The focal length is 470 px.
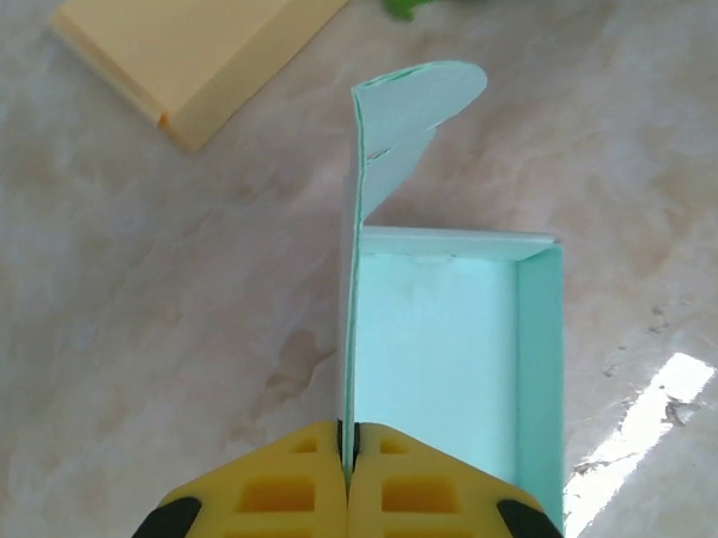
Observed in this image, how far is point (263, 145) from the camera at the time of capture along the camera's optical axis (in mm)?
296

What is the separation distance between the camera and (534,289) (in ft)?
0.826

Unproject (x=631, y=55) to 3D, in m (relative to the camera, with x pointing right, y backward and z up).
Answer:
(0.171, -0.301, 0.134)

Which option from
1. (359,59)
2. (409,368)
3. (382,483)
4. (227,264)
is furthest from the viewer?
(359,59)

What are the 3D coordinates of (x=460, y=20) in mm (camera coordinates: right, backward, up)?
(65, -308, 161)

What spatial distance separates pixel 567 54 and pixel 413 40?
9.8cm

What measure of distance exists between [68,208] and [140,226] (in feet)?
0.162

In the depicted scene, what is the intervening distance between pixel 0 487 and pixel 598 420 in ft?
1.127

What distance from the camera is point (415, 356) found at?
25.6cm

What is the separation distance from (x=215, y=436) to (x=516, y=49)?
301 mm

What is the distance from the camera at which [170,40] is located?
10.37 inches

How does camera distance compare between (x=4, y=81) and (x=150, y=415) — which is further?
(x=4, y=81)

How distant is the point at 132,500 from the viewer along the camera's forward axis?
25.9cm

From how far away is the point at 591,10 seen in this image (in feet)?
1.007

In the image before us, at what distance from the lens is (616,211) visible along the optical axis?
28.3 cm

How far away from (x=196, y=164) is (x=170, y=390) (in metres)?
0.139

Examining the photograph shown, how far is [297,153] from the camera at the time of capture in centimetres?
29.4

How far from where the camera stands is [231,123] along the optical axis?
29.9 cm

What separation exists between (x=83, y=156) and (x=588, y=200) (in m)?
0.316

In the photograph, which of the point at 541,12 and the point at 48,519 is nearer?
the point at 48,519

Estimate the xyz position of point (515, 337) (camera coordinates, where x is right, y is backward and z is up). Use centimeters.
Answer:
(8.6, -26.3, -3.8)

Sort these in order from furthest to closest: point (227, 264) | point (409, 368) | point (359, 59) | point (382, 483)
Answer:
1. point (359, 59)
2. point (227, 264)
3. point (409, 368)
4. point (382, 483)

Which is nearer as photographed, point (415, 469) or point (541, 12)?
point (415, 469)
